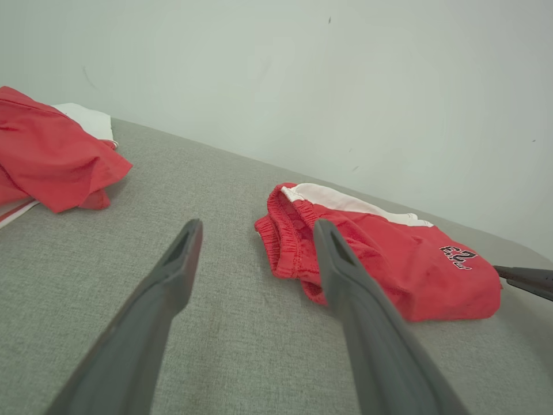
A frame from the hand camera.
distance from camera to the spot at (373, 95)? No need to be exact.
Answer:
Around 22 inches
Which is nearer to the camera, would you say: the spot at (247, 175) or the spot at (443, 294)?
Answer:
The spot at (443, 294)
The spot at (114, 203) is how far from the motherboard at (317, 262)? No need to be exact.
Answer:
No motherboard visible
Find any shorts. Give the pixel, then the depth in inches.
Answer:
(257, 225), 11 inches
